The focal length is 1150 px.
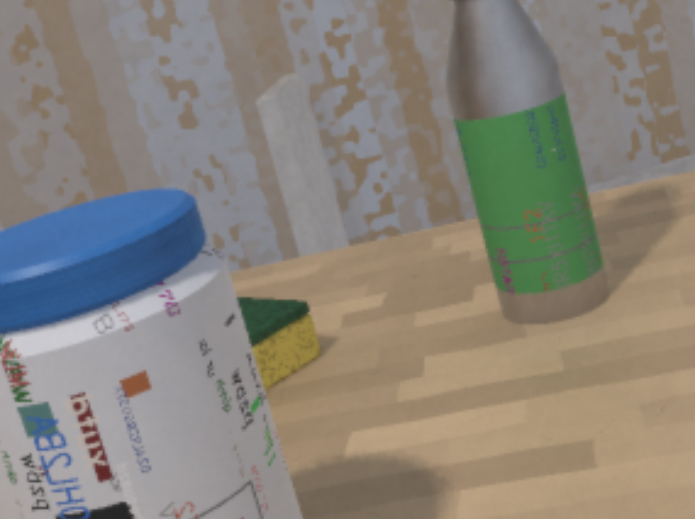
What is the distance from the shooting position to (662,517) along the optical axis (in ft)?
1.15

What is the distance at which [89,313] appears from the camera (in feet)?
0.92

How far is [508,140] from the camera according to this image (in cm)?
49.5

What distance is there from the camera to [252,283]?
2.315 feet

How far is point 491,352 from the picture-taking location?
0.51 m

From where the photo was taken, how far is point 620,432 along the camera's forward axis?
16.00 inches

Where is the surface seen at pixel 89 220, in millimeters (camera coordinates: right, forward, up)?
(-71, 314, 11)

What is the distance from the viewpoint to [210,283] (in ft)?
0.98

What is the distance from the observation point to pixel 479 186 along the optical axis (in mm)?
513

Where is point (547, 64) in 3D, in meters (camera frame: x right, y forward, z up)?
(0.087, 0.493, 0.084)

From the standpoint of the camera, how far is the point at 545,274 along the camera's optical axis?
51.1 cm
